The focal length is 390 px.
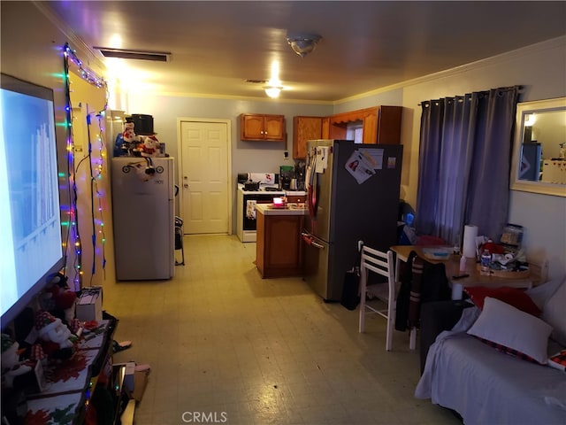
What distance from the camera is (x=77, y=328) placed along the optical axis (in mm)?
2078

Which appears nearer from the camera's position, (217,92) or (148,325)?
(148,325)

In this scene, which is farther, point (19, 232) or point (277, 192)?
point (277, 192)

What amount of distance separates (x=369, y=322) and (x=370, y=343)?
0.38 metres

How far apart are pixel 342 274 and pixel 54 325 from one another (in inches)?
105

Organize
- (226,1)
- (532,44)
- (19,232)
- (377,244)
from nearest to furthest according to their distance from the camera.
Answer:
(19,232) → (226,1) → (532,44) → (377,244)

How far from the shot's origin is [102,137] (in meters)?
3.79

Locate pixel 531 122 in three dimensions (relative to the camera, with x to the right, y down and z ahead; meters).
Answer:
(1.92, -0.69, 3.00)

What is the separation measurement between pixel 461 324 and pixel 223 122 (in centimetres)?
505

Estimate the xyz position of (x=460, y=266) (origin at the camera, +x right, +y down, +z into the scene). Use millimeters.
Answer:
(1319, 398, 2883)

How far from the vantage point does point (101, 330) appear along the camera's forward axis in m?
2.15

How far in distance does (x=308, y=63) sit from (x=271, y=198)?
2746 mm

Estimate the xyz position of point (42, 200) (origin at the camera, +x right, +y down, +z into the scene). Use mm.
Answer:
(-1196, -59, 1923)

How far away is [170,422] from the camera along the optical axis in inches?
86.7

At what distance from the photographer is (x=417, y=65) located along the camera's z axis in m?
3.69

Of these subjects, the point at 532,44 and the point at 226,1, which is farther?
the point at 532,44

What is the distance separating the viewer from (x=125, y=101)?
5594 mm

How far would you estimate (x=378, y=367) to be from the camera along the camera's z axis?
2.80 meters

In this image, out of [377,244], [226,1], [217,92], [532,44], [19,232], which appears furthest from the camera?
[217,92]

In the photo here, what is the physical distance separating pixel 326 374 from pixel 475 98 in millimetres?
2626

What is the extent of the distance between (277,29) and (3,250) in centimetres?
211

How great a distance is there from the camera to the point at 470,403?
205cm

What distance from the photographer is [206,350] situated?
2.98m
